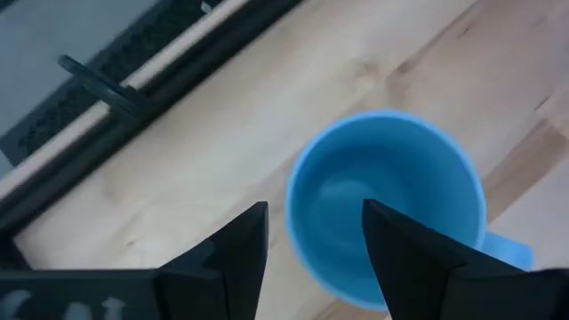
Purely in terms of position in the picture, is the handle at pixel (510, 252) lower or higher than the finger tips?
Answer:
lower
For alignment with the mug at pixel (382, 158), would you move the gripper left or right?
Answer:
right
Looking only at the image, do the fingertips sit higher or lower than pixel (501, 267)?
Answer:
higher
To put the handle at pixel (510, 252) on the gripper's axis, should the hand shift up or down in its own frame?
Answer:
down
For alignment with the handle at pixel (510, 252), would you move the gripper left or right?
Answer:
right
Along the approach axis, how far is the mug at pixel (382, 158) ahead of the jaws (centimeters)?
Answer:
approximately 9 cm
